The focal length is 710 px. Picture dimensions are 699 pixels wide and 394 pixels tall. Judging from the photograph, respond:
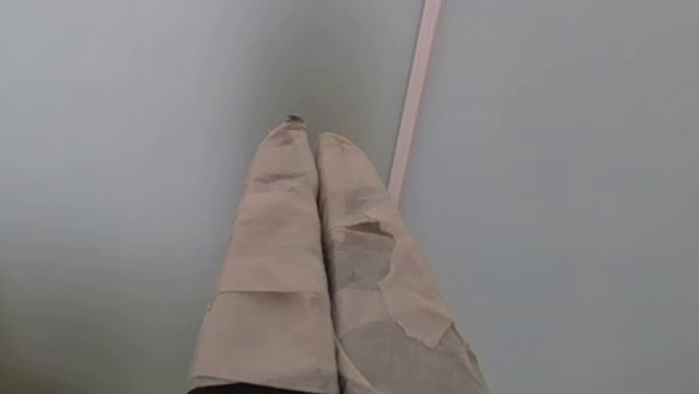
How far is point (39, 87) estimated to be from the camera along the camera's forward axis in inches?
20.65

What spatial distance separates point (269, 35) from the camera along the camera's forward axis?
0.51m

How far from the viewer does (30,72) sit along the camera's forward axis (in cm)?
51.7

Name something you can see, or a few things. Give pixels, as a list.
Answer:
- glass [32,15]

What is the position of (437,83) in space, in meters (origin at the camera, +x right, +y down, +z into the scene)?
(0.062, -0.085, 0.542)

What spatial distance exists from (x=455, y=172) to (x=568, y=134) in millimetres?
89

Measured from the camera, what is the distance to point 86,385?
0.72 metres

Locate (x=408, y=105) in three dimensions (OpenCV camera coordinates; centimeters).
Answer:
(4.2, -7.0, 55.0)

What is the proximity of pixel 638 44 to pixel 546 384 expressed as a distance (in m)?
0.36

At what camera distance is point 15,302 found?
0.65 meters

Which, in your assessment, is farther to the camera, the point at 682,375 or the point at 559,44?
the point at 682,375

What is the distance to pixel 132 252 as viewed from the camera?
62.1 centimetres

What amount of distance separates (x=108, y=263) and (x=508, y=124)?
0.37 m

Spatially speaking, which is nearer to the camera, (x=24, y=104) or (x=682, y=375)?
(x=24, y=104)

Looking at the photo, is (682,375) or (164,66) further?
(682,375)

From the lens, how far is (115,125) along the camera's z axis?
0.55 m

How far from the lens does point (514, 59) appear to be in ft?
1.76
